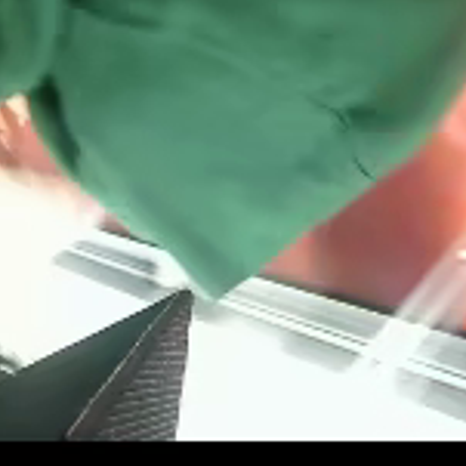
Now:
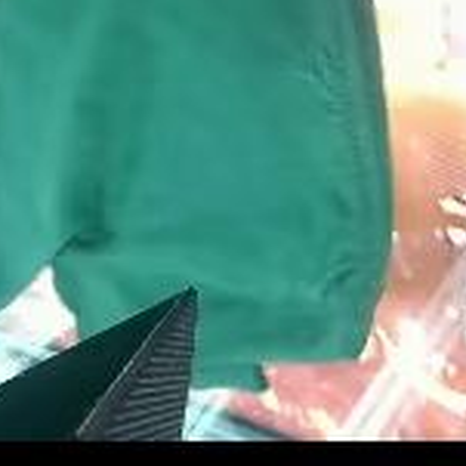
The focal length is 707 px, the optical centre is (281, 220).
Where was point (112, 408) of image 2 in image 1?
on the gripper
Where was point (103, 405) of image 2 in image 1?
on the gripper
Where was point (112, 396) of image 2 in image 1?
on the gripper
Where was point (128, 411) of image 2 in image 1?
on the gripper
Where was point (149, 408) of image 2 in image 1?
on the gripper
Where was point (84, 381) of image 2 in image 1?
on the gripper
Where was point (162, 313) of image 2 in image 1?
on the gripper
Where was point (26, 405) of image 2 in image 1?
on the gripper
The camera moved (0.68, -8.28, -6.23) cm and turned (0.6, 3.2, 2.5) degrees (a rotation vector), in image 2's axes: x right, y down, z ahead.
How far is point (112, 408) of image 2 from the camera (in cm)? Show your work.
Match in image 1: it moves with the camera, so can't triangulate
Estimated depth ~ 11.8 cm
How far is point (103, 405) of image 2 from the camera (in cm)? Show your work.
Match in image 1: it moves with the camera, so can't triangulate
Estimated depth ~ 11.3 cm
